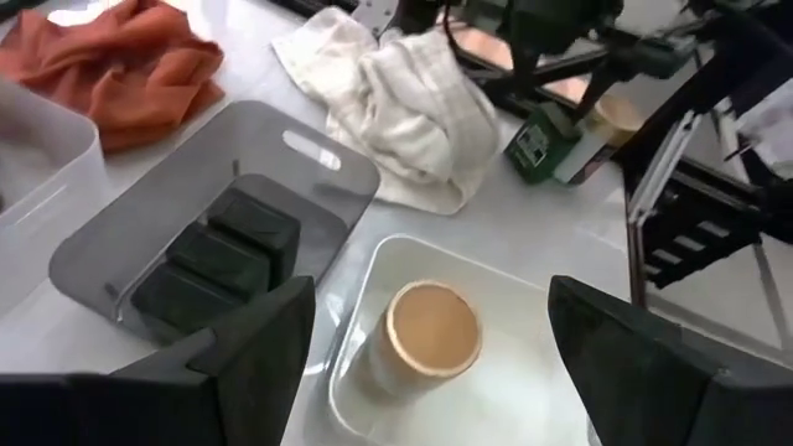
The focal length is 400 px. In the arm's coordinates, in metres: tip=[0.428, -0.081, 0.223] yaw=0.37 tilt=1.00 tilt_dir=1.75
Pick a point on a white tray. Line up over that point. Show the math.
White tray: pixel (511, 404)
Spot straight below the gripper: (334, 421)
Error right in the image ≈ 0.154 m
Error up in the image ≈ 0.028 m
Image right, in the arm's axes = (cos(yaw), sin(yaw)) = (cos(0.37), sin(0.37)) = (0.932, 0.362)
Image up, in the arm's axes = (-sin(yaw), cos(yaw)) = (-0.362, 0.932)
Move = error right × image right + error up × image up = 0.154 × (0.932, 0.362) + 0.028 × (-0.362, 0.932) = (0.133, 0.082) m
Target = tip + move = (0.428, -0.081) + (0.133, 0.082) = (0.561, 0.001) m
Distance to move = √(0.133² + 0.082²) = 0.156 m
Lined up already (within 0.02 m)? 0.156 ≥ 0.02, so no
